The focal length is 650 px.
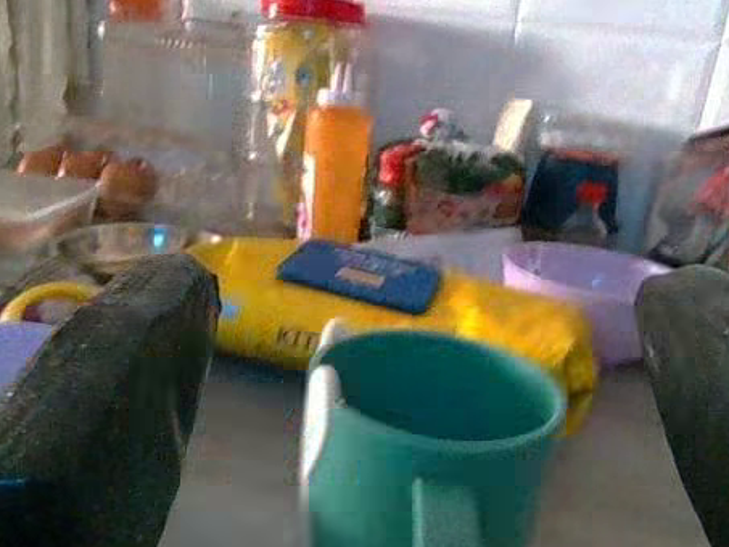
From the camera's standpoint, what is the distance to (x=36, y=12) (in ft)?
2.760

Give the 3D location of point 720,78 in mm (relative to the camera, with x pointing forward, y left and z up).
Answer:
(558, -310, 171)

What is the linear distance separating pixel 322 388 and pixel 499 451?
5.3 cm

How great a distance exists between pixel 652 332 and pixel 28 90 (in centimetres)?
96.7

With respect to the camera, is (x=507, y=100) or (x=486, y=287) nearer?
(x=486, y=287)

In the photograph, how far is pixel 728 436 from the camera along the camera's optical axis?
0.072 meters

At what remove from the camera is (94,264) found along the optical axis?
1.620 ft

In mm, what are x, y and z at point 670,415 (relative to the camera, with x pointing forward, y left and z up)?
(85, -40, -19)

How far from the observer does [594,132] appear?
0.574 metres

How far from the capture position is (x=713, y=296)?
0.261ft

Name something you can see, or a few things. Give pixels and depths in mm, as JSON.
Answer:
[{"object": "mug", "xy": [420, 514], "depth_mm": 168}]

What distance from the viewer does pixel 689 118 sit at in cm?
57.2

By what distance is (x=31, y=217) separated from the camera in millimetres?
533

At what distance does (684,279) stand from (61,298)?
0.320 m

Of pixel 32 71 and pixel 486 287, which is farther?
pixel 32 71

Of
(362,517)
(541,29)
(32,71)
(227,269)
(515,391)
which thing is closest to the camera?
(362,517)

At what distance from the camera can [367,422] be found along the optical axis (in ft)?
0.584

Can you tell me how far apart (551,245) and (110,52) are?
59.7 cm
